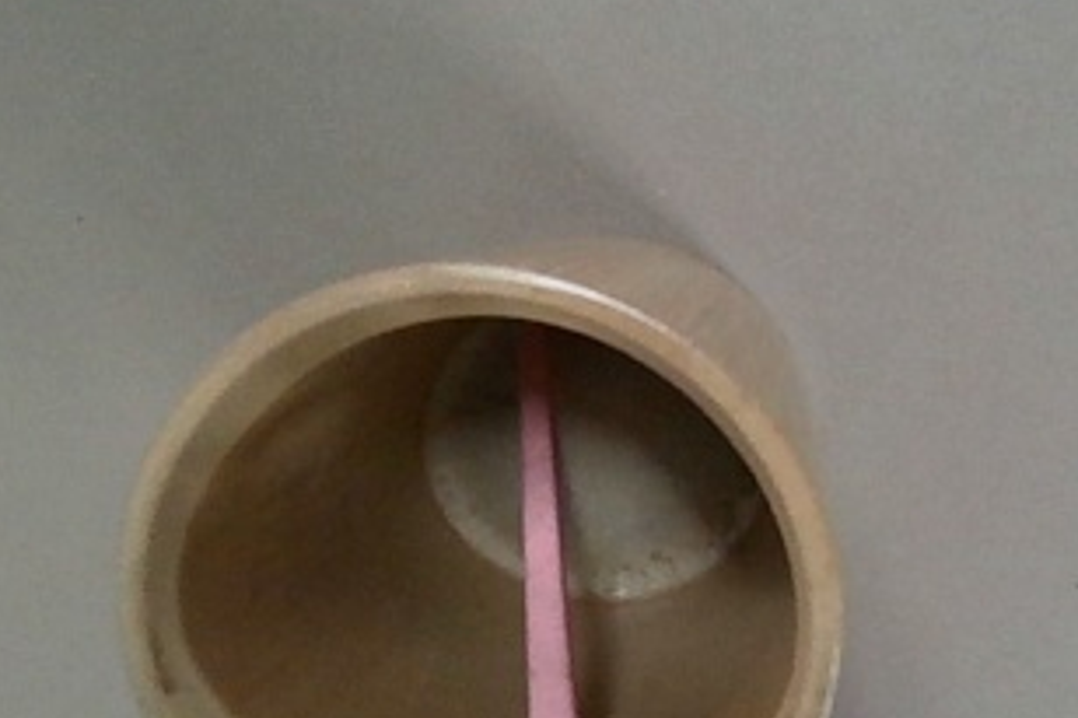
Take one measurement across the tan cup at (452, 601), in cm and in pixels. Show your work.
Actual span ≈ 8.2 cm
Endpoints: (130, 655), (831, 538)
Span in the image = √((831 − 130)² + (655 − 538)²) = 711 px
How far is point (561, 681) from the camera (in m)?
0.181
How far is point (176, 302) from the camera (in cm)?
27.5
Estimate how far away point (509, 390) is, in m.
0.263
